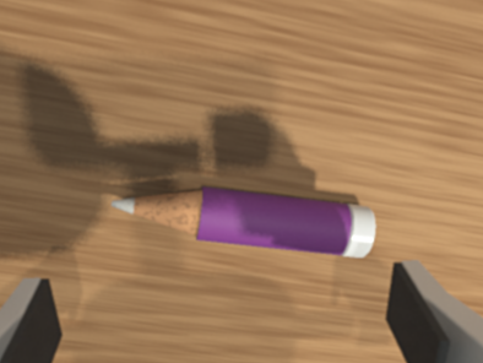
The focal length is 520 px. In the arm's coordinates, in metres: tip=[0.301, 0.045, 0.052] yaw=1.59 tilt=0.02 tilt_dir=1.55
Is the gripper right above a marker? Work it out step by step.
Marker: at (261, 220)
Where the gripper would land: (218, 242)
Offset right in the image ≈ 0.014 m
Offset up in the image ≈ 0.010 m
Image right, in the arm's axes = (cos(yaw), sin(yaw)) = (cos(1.59), sin(1.59)) = (-0.019, 1.000)
Image up, in the arm's axes = (-sin(yaw), cos(yaw)) = (-1.000, -0.019)
Move = offset right * image right + offset up * image up = 0.014 * (-0.019, 1.000) + 0.010 * (-1.000, -0.019) = (-0.010, 0.014) m
New position = tip + move = (0.301, 0.045) + (-0.010, 0.014) = (0.291, 0.059) m
Length of the move = sqrt((-0.010)^2 + 0.014^2) = 0.017 m
Lined up (within 0.02 m)? 0.017 < 0.02, so yes
